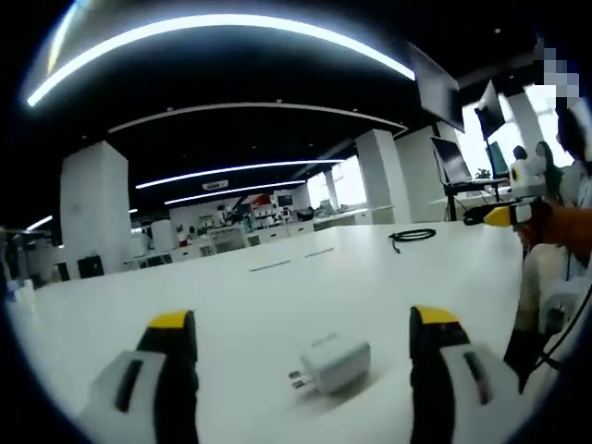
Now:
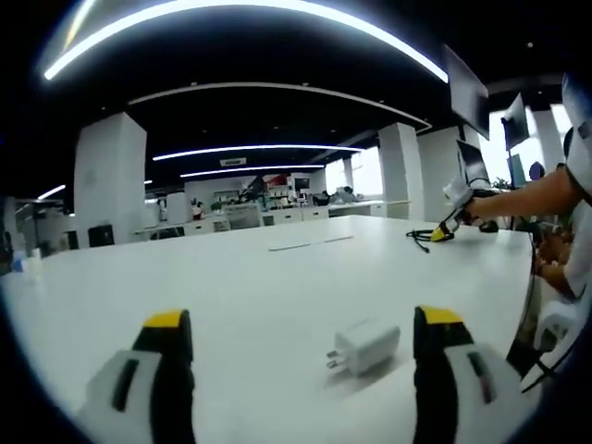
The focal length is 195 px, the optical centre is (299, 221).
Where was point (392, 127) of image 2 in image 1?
[369, 134]
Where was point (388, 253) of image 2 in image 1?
[369, 261]
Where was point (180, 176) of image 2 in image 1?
[165, 203]
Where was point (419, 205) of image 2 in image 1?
[404, 208]
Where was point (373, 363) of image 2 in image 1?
[343, 381]
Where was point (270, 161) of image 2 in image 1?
[252, 181]
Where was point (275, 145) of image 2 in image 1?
[255, 165]
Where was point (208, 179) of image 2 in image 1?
[192, 205]
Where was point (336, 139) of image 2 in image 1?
[314, 152]
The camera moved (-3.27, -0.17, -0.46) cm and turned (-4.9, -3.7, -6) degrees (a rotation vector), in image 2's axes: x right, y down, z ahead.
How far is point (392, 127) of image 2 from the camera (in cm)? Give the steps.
In image 1: (369, 134)
Lens distortion: too large to triangulate
Depth by eye ≈ 397.5 cm
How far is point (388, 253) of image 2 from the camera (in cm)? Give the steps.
In image 1: (369, 261)
Lens distortion: too large to triangulate
Depth by eye ≈ 44.1 cm
